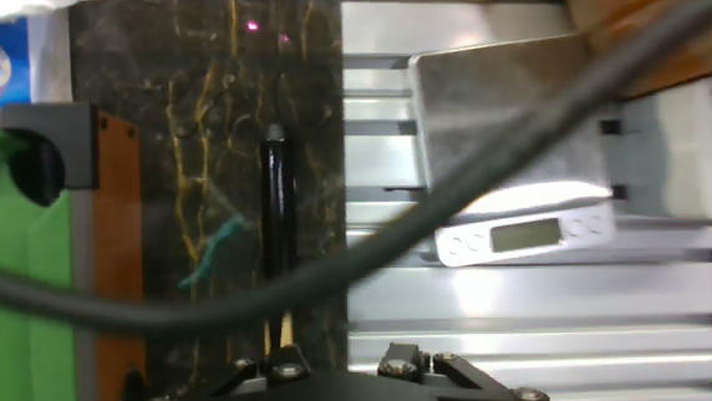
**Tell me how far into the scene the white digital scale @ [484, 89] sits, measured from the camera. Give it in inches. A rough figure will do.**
I'd say 13 inches.

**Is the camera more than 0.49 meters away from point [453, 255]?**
nope

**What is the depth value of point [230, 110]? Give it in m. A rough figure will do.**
Around 0.33 meters.

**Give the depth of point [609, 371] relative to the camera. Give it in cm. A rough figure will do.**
It's 34 centimeters away.

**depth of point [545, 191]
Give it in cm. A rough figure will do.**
Depth: 33 centimeters.

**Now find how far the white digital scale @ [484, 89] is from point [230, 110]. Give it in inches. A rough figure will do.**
Approximately 6 inches.

